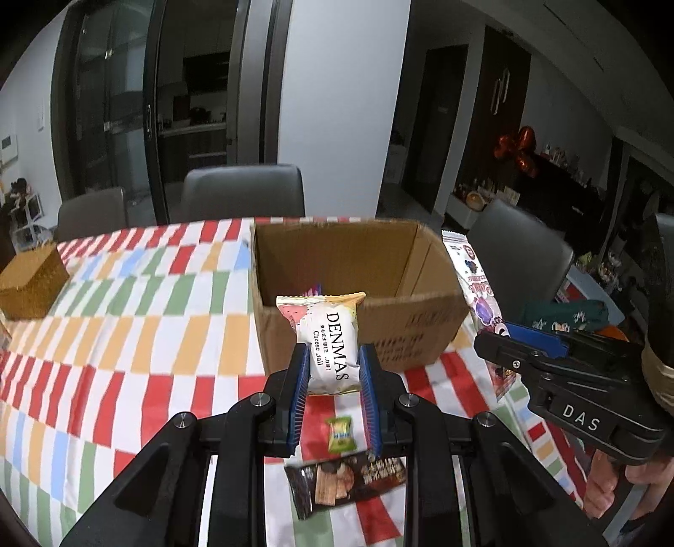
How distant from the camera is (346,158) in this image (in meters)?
1.28

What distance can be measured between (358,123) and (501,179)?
1.94 metres

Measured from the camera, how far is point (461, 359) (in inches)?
14.01

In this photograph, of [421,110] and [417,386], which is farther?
[421,110]

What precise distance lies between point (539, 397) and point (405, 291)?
1.076ft

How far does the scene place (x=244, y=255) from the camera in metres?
0.50

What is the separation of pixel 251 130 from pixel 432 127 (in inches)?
92.71

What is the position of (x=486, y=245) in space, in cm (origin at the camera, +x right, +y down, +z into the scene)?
(51.2, -13.8, 75.4)

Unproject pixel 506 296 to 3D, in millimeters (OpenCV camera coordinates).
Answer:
(545, 31, 686)

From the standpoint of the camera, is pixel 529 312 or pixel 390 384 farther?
pixel 529 312

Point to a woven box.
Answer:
[31, 282]

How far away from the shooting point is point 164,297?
0.39 meters

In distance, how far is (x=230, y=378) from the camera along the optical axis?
0.972ft

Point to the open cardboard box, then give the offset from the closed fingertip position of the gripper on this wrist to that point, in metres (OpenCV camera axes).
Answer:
[421,333], offset (0.094, 0.015, 0.133)

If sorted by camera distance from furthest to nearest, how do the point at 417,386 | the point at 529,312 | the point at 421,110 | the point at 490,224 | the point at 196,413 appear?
the point at 421,110, the point at 490,224, the point at 529,312, the point at 417,386, the point at 196,413

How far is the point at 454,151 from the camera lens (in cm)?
218.8

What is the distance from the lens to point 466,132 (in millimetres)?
1918

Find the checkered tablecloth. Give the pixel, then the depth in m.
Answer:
(126, 337), 0.307 m

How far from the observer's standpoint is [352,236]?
1.097 feet

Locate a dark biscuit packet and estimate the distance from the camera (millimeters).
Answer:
[345, 484], 201 millimeters

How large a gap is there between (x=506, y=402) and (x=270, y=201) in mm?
739

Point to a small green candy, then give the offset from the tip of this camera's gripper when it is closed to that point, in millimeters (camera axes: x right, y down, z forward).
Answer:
[340, 434], offset (7, 125, 117)
